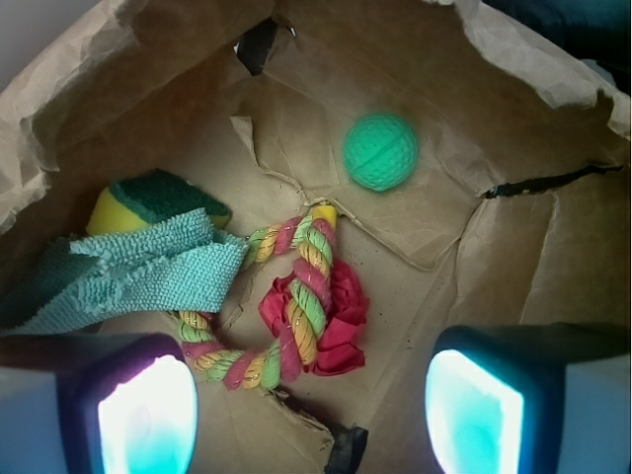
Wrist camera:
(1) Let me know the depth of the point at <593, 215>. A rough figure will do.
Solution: 4 inches
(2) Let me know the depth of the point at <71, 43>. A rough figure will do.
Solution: 3 inches
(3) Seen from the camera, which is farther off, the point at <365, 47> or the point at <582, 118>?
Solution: The point at <365, 47>
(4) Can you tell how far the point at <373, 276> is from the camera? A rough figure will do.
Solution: 8 inches
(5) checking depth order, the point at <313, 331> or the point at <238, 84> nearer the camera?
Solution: The point at <313, 331>
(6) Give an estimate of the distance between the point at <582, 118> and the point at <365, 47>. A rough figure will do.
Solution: 4 inches
